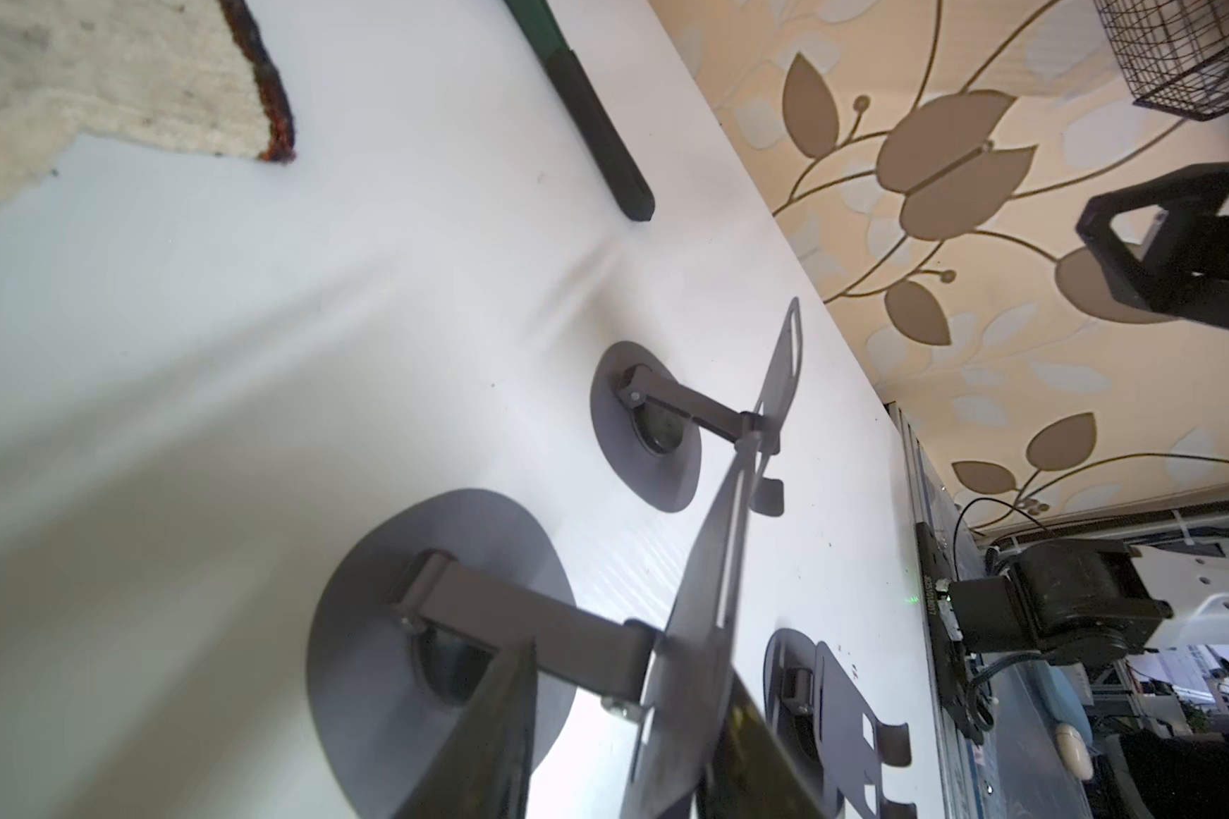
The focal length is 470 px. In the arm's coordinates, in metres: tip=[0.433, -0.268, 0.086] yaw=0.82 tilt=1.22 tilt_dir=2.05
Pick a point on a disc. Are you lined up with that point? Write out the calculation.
Disc: pixel (383, 720)
Where the gripper would land, going straight down: (457, 689)
Gap right in the image ≈ -0.018 m
Gap up in the image ≈ -0.007 m
Image right, in the arm's axes = (cos(yaw), sin(yaw)) = (cos(0.82), sin(0.82)) = (0.682, 0.731)
Image up, in the arm's axes = (-sin(yaw), cos(yaw)) = (-0.731, 0.682)
Move = gap right × image right + gap up × image up = -0.018 × (0.682, 0.731) + (-0.007) × (-0.731, 0.682) = (-0.007, -0.018) m
Target = tip + move = (0.433, -0.268) + (-0.007, -0.018) = (0.426, -0.286) m
Length of the move = √((-0.007)² + (-0.018)²) = 0.019 m
Lined up (within 0.02 m)? 0.019 < 0.02, so yes
